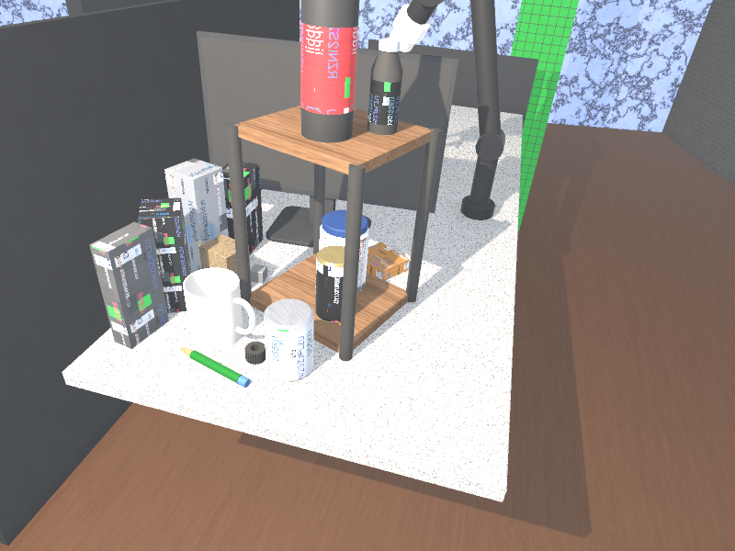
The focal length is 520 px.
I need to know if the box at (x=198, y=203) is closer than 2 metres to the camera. yes
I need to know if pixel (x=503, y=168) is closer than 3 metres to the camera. yes
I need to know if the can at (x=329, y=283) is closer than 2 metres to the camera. yes
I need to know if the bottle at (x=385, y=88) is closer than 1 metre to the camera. yes
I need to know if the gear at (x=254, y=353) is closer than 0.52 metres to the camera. no
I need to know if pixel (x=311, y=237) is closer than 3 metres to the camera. yes
